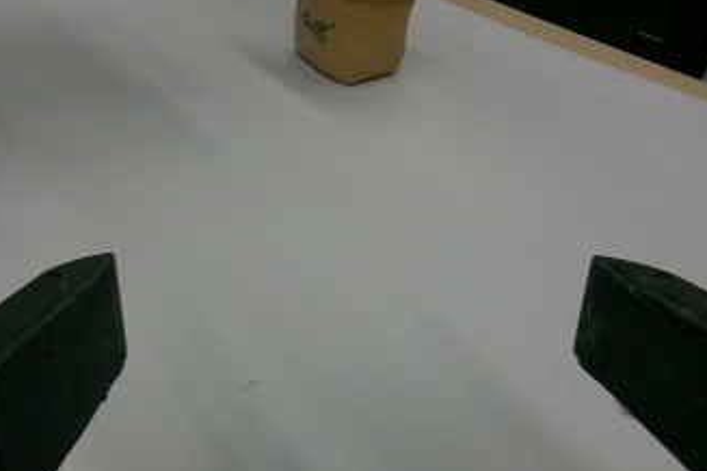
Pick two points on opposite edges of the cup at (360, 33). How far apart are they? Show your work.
Real size: about 7.9 cm
Edges: (295, 33), (405, 33)
Size in pixels = 405 - 295 = 110 px
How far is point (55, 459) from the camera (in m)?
0.068
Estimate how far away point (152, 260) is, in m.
0.212
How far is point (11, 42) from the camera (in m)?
0.354
